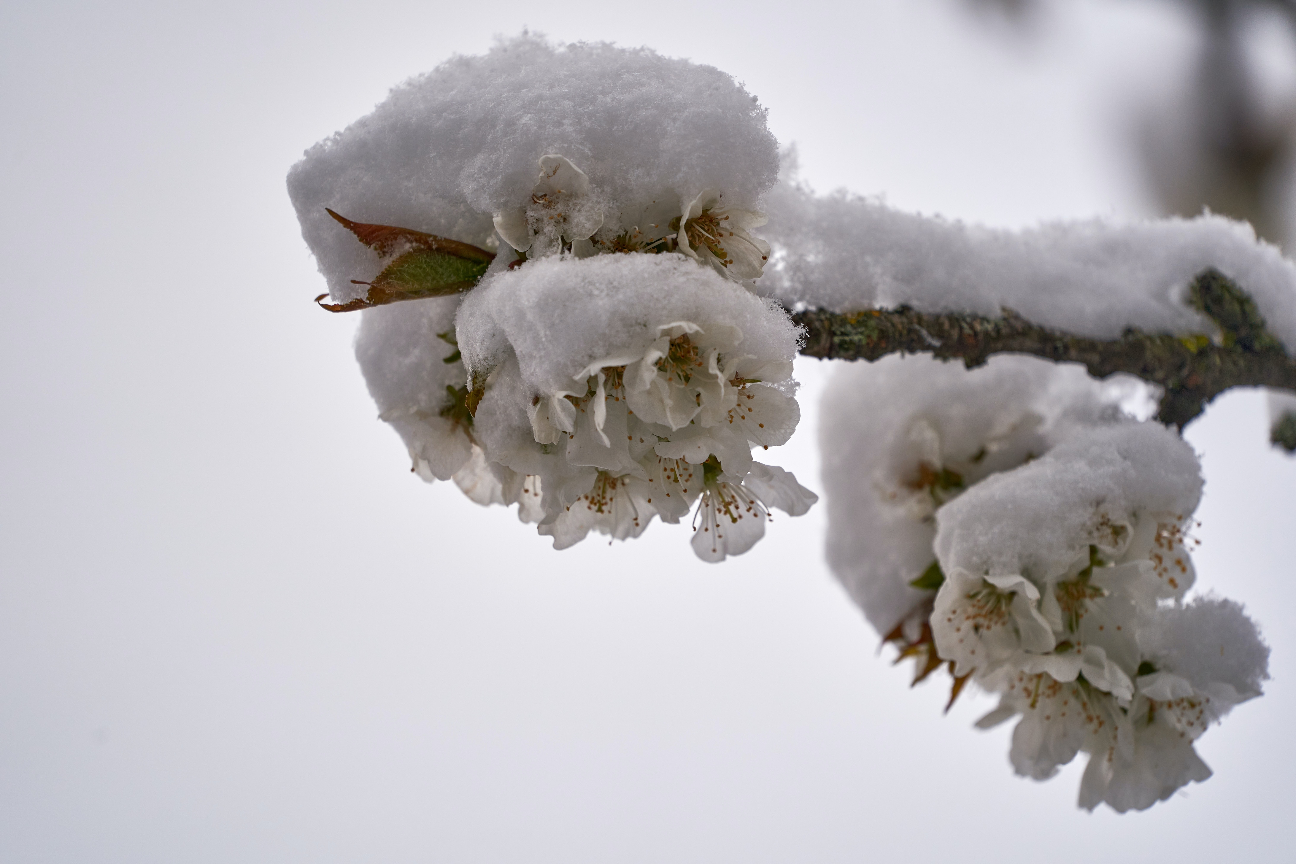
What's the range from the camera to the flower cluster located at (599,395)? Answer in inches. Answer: 7 in.
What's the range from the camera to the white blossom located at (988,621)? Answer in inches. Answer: 10 in.
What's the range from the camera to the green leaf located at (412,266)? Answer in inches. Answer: 8 in.
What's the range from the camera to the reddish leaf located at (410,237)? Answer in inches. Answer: 8 in.
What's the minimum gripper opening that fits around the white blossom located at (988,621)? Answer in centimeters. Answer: 3 cm.
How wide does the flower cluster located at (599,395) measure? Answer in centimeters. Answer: 9 cm.
